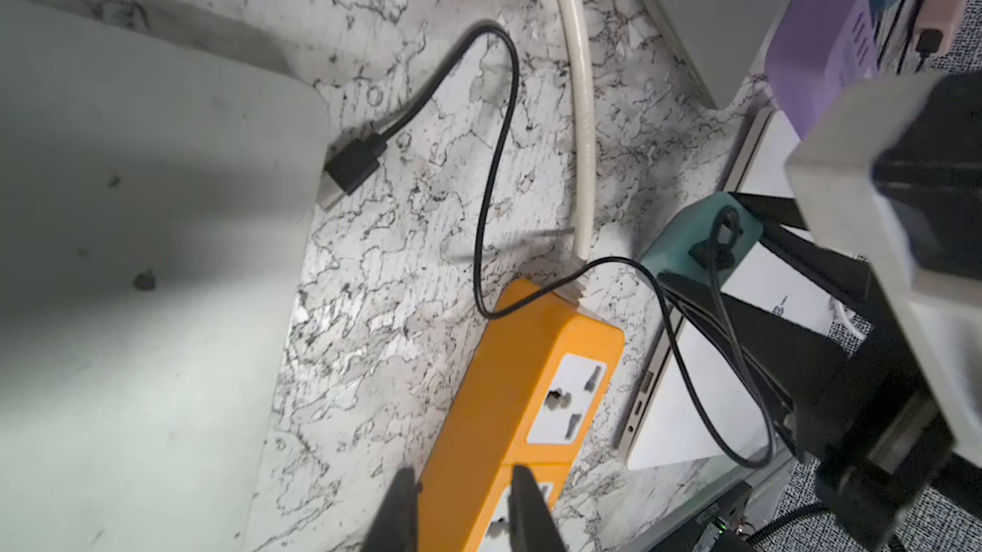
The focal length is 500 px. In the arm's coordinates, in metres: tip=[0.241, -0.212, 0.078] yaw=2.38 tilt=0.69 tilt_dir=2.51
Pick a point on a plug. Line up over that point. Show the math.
Plug: at (354, 162)
Where the gripper would land: (302, 323)
Offset right in the image ≈ 0.017 m
Offset up in the image ≈ 0.043 m
Image right, in the arm's axes = (cos(yaw), sin(yaw)) = (cos(2.38), sin(2.38)) = (-0.724, 0.690)
Image up, in the arm's axes = (-sin(yaw), cos(yaw)) = (-0.690, -0.724)
Move = offset right × image right + offset up × image up = 0.017 × (-0.724, 0.690) + 0.043 × (-0.690, -0.724) = (-0.042, -0.019) m
New position = tip + move = (0.241, -0.212) + (-0.042, -0.019) = (0.199, -0.231) m
Distance to move = √((-0.042)² + (-0.019)²) = 0.046 m
Lined up already (within 0.02 m)? 0.046 ≥ 0.02, so no
